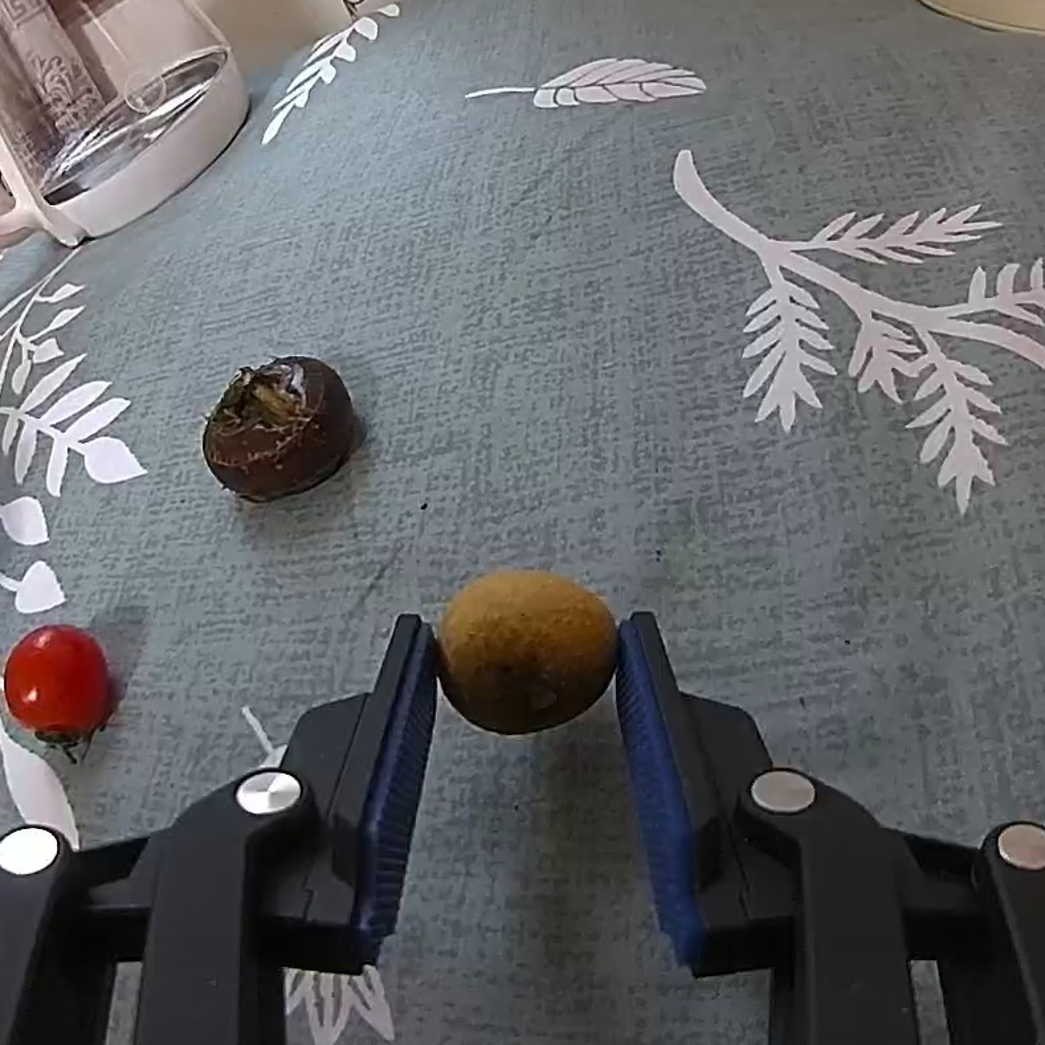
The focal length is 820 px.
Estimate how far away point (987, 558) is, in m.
0.124
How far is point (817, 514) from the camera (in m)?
0.144
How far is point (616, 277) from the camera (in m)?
0.210
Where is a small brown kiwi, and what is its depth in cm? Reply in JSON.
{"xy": [521, 641], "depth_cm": 11.1}
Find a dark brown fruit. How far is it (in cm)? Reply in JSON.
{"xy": [278, 432], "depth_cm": 19.1}
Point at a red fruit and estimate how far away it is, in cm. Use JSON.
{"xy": [57, 689], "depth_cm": 16.3}
